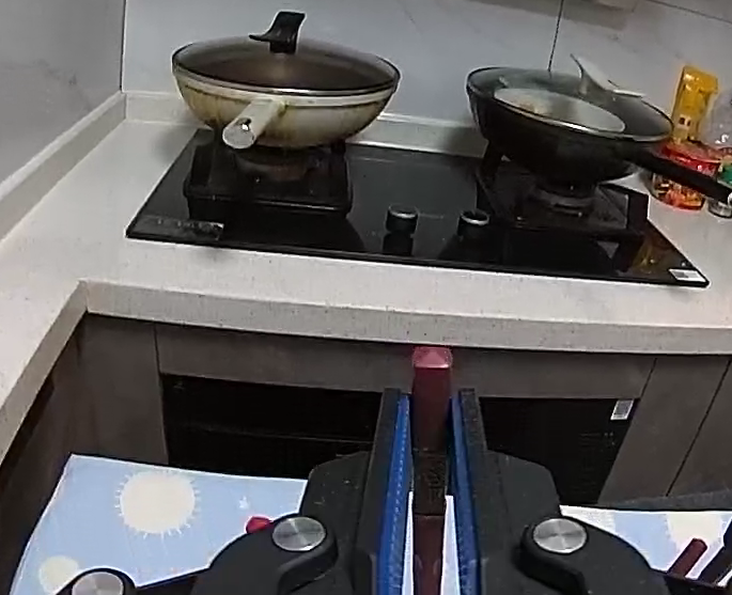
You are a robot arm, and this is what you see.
The distance from the camera to pixel (x=606, y=221) exceeds that to pixel (x=324, y=573) by eighty-four centimetres.
The camera sees pixel (x=667, y=236) at a depth of ninety-six centimetres.
For pixel (x=729, y=437) versus pixel (x=698, y=56), closer to the camera is pixel (x=729, y=437).
